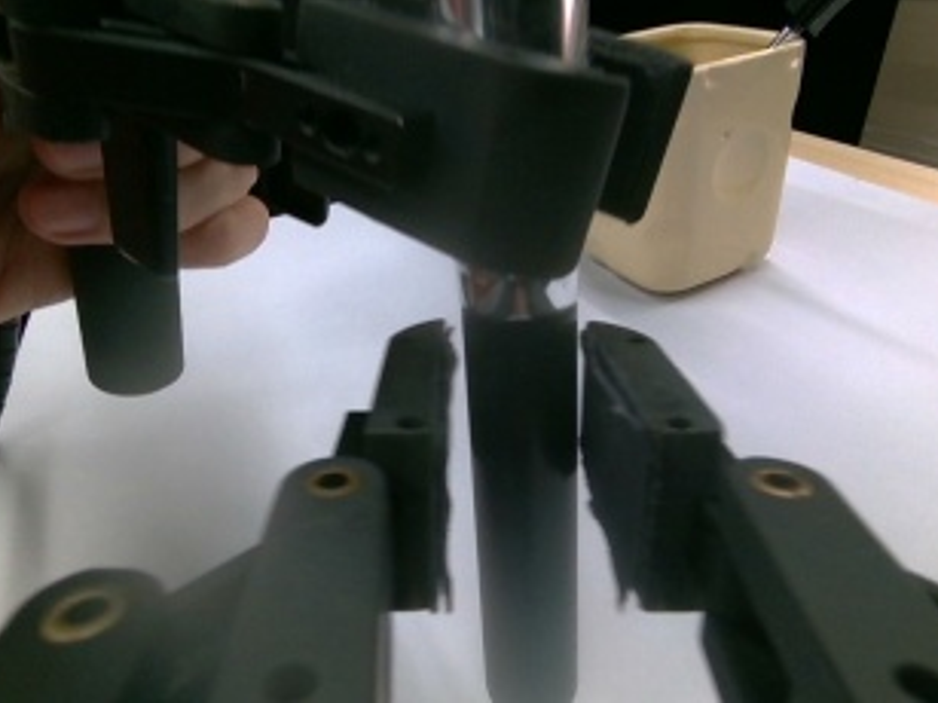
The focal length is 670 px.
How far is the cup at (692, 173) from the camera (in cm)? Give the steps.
Real span ~ 13.3 cm
Endpoints: (669, 291), (722, 24)
Apparent span = sqrt((722 - 669)**2 + (291 - 24)**2) = 272 px
Distance = focal length * real span / apparent span = 670 * 13.3 / 272 = 32.8 cm
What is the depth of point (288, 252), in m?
0.426
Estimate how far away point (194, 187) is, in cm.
14.7
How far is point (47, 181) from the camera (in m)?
0.136
